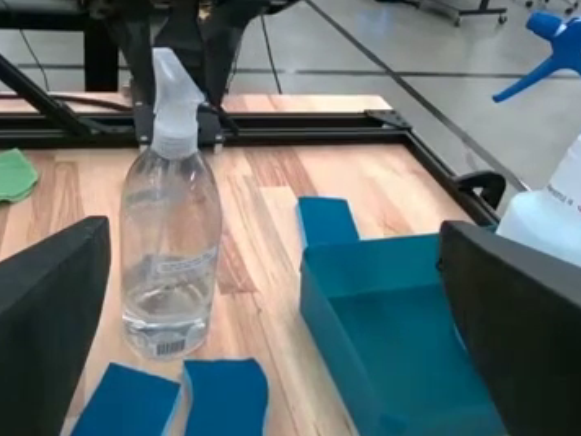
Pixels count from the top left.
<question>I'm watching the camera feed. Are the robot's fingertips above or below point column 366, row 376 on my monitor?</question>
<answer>above</answer>
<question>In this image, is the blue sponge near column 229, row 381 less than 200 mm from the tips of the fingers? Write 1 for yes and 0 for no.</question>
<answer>0</answer>
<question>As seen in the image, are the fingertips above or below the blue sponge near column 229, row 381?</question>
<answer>above</answer>
